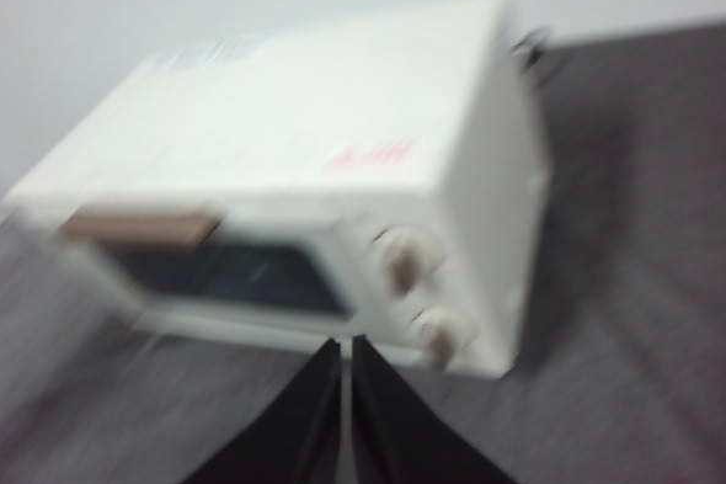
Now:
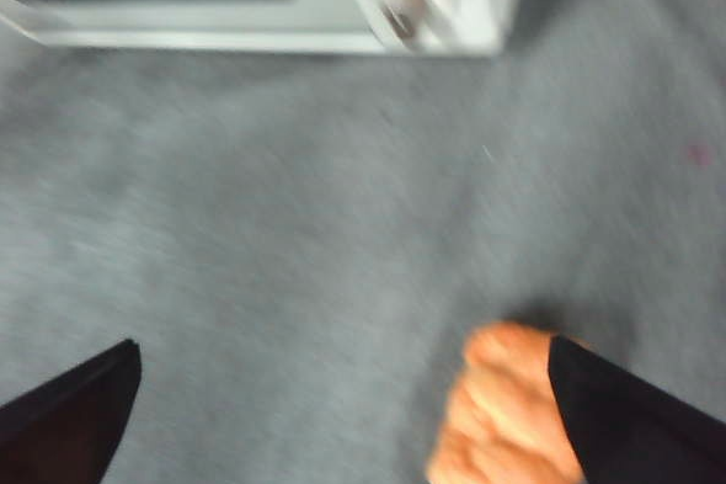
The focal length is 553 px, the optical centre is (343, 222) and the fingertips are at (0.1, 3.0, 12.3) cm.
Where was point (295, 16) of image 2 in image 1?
[347, 328]
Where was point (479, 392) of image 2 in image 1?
out of view
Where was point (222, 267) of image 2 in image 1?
out of view
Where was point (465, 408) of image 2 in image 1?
out of view
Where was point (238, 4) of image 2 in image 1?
[302, 313]
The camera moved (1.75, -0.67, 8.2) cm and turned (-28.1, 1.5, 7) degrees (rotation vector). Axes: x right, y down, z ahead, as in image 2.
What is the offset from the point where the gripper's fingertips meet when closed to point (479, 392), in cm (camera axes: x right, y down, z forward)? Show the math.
Same point in image 1: out of view, so can't triangulate
Depth by eye ~ 22.7 cm
Right of the camera = (x - centre x) * depth / focal length = (479 - 343) * 22.7 / 553 = 5.6 cm
Down from the camera = (y - centre y) * depth / focal length = (392 - 222) * 22.7 / 553 = 7.0 cm
From the fingertips = (right, down, depth) - fingertips = (5.6, 7.0, 22.7) - (0.1, 3.0, 12.3) = (5.5, 4.0, 10.4) cm
Would closing now pinch that exact spot? no
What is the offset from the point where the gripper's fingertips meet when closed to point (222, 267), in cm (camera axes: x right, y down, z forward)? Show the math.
Same point in image 1: out of view, so can't triangulate
Depth by eye ~ 33.6 cm
Right of the camera = (x - centre x) * depth / focal length = (222 - 343) * 33.6 / 553 = -7.4 cm
Down from the camera = (y - centre y) * depth / focal length = (267 - 222) * 33.6 / 553 = 2.7 cm
From the fingertips = (right, down, depth) - fingertips = (-7.4, 2.7, 33.6) - (0.1, 3.0, 12.3) = (-7.5, -0.3, 21.3) cm
Would closing now pinch that exact spot? no
